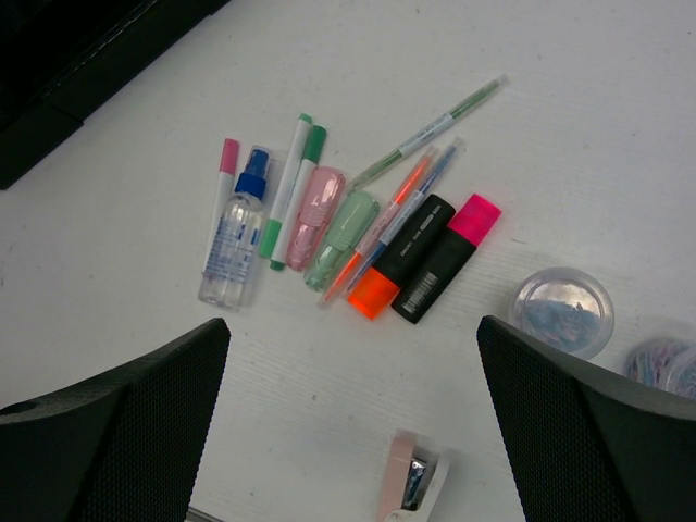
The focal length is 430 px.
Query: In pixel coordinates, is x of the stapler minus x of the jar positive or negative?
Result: negative
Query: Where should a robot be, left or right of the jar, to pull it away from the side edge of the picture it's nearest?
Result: left
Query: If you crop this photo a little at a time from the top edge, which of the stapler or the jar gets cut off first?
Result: the jar
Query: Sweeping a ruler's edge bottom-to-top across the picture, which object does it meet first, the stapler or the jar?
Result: the stapler
